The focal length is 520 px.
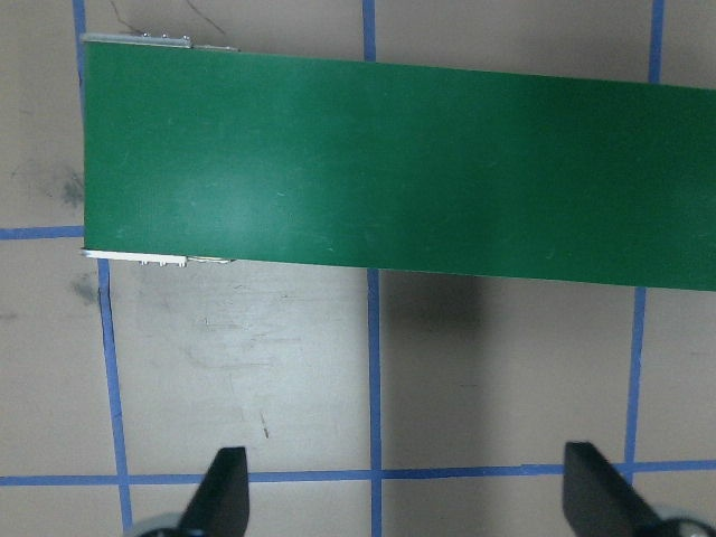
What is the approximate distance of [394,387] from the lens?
0.481 m

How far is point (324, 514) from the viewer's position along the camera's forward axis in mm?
499

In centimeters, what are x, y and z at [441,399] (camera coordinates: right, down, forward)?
(7.3, 12.3, 48.3)

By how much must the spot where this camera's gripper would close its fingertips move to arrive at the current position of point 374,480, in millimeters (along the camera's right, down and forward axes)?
(-1, 145, 333)

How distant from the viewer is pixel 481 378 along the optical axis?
0.480 metres

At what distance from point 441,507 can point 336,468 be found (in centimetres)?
10.9

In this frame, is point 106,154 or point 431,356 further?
point 431,356

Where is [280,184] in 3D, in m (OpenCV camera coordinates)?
(-0.062, -0.063, 0.387)

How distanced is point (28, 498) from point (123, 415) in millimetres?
129

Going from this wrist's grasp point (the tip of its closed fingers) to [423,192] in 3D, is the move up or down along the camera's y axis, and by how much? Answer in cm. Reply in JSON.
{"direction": "up", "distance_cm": 11.5}

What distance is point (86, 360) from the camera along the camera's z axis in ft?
1.560

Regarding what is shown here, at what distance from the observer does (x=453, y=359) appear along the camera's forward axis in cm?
47.7

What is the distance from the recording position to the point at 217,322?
1.547 feet

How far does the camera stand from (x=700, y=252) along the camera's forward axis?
1.311 ft

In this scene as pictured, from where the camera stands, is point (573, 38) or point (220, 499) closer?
point (220, 499)

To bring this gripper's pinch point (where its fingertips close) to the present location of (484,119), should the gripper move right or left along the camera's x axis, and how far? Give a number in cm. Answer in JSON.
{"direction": "right", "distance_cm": 7.9}

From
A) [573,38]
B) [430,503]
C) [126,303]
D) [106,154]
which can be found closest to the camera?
[106,154]

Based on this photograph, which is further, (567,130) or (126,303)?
(126,303)

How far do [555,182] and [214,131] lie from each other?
258 mm

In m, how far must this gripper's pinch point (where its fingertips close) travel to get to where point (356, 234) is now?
0.248

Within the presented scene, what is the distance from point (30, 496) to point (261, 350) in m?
0.268

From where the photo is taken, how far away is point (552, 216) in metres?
0.395

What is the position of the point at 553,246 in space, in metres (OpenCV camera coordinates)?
(0.146, -0.016, 0.398)

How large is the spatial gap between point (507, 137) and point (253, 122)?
0.619 ft

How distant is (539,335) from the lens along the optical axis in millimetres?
474

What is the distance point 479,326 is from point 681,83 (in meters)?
0.271

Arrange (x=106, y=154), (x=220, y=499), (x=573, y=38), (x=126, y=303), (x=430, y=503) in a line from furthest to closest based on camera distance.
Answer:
(x=430, y=503) > (x=126, y=303) > (x=573, y=38) > (x=106, y=154) > (x=220, y=499)
